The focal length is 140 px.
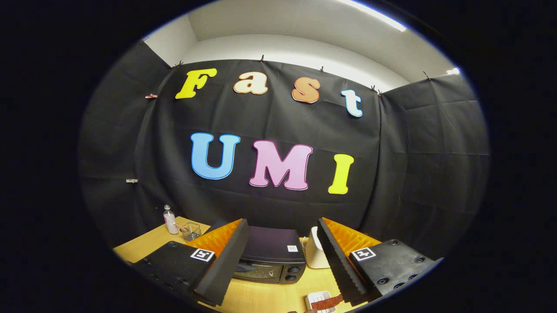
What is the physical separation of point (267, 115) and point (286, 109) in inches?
5.02

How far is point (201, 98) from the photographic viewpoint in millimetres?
769

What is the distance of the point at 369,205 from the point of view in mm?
913

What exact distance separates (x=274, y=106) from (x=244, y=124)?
0.230m

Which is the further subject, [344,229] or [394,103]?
[394,103]

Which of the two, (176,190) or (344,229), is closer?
(344,229)

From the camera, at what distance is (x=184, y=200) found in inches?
29.25

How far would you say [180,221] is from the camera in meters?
0.683

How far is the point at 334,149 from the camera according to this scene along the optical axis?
87.6 cm

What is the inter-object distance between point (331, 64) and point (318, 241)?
1468 millimetres

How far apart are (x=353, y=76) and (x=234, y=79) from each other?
39.95 inches

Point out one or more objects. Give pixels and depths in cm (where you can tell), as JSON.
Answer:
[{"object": "small clear bottle", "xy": [169, 219]}, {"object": "wire basket", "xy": [191, 231]}, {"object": "white jug", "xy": [316, 254], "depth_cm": 41.1}, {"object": "wooden table", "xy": [143, 245]}]

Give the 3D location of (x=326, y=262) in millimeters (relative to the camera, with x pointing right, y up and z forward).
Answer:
(157, -415, 372)

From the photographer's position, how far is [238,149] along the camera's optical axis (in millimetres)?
807

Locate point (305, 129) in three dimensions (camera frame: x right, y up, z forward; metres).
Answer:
(0.142, 0.235, 0.857)

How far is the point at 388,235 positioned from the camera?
0.713 m

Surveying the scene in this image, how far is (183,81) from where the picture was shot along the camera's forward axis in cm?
73.7
